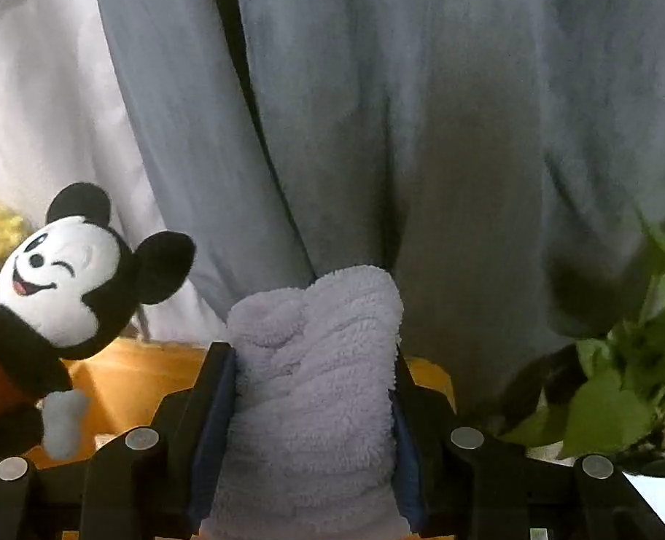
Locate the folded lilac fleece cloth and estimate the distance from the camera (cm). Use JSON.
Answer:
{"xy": [313, 388], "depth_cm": 10.0}

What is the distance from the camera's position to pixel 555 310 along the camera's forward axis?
38.1 centimetres

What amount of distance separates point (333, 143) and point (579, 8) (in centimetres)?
20.7

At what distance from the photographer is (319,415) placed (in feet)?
0.313

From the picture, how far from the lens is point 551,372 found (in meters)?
0.260

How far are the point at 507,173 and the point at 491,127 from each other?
0.030m

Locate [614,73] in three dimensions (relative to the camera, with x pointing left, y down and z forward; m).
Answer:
(-0.194, -0.127, 0.238)

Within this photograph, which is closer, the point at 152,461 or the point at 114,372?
the point at 152,461

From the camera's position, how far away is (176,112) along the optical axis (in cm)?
27.3

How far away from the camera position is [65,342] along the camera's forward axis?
0.499 ft

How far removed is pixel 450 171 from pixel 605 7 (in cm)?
16.8

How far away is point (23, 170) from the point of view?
0.302 m

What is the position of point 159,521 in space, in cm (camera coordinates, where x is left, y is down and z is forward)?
(2.8, 4.3, 6.3)

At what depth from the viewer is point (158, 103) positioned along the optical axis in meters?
0.276

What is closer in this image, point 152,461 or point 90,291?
point 152,461

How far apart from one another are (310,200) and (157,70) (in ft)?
0.459

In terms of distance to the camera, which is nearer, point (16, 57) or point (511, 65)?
point (511, 65)

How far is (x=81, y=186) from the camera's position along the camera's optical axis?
19.4cm
